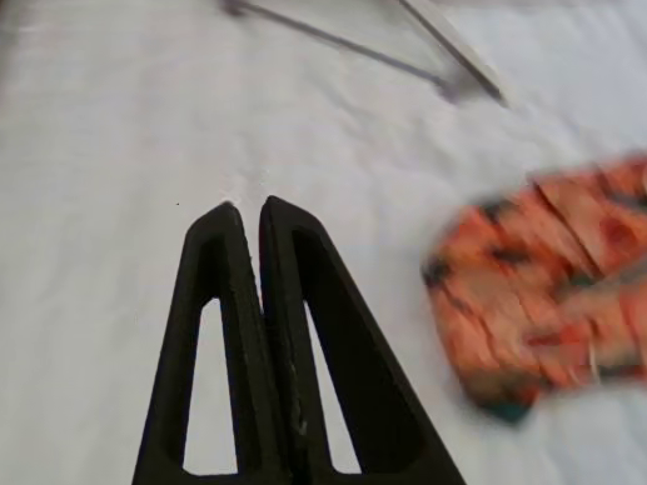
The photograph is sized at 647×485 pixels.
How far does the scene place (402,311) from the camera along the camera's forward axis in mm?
772

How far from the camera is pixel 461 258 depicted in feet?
2.454

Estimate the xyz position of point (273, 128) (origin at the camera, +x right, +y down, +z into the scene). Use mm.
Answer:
(-65, -135, 968)

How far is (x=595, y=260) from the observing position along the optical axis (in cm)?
80.0

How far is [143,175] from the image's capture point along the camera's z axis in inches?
34.64

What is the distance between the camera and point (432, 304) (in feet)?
2.432

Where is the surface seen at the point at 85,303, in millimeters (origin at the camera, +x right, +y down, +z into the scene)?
(-223, 56, 727)

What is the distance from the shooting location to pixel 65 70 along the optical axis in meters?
0.999

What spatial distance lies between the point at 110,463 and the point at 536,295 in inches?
15.56

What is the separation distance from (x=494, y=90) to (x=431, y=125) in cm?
10.6

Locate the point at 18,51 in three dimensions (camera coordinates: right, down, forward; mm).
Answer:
(-400, -250, 1013)

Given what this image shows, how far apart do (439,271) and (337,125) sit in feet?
0.977

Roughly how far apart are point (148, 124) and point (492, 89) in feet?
1.393

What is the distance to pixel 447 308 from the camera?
73.2cm

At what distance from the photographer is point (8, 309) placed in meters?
0.701

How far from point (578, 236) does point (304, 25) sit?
490mm

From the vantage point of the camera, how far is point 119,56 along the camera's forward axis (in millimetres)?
1029

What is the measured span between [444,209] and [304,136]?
0.188 meters
